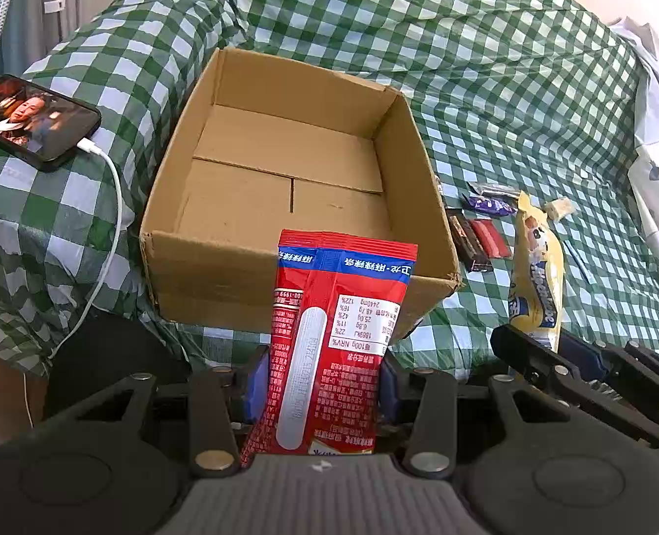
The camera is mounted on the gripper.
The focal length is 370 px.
Q1. I need to know which is nearer the camera, the red snack packet at x=334, y=340 or the phone at x=27, y=121.
A1. The red snack packet sits closer.

Q2. How do the open cardboard box at x=216, y=276 and the spot at pixel x=615, y=231 compare, which is closer to the camera?
A2. The open cardboard box at x=216, y=276 sits closer.

Q3. what's the real distance the spot at pixel x=479, y=322 to the spot at pixel x=194, y=265
Answer in mm.
A3. Looks like 371 millimetres.

Q4. I want the depth gap: how far behind the yellow bar at x=536, y=281 is the spot at pixel x=479, y=322 in mm?
A4. by 292 millimetres

Q5. distance camera the spot at pixel x=214, y=251
Answer in mm.
A5. 265 millimetres, roughly.

Q6. Which is nearer to us in this shot, the spot at pixel x=300, y=320 or the spot at pixel x=169, y=365?
A6. Closer: the spot at pixel x=300, y=320

Q7. Compared with the spot at pixel x=194, y=265, is the spot at pixel x=552, y=182 closer to the camera?
A7. Nope

